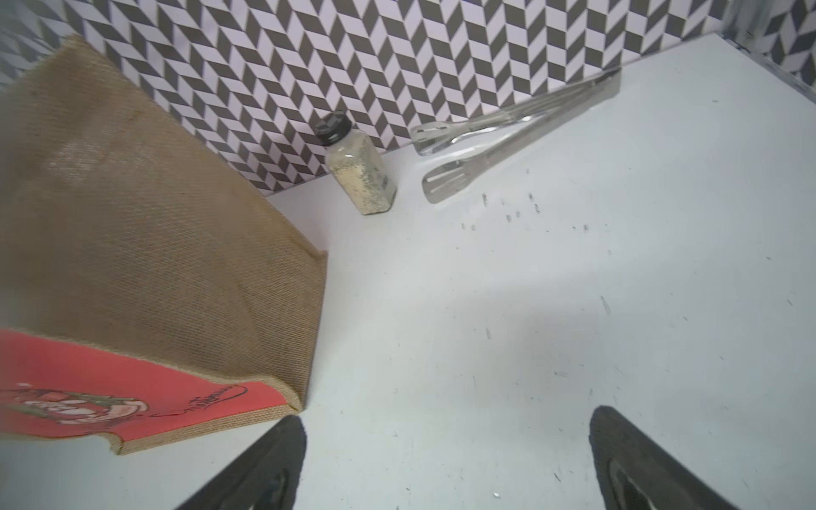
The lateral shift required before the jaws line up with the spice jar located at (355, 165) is 80 mm to the left.
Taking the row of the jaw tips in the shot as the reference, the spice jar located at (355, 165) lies above it.
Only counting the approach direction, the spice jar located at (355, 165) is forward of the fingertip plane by 287 mm.
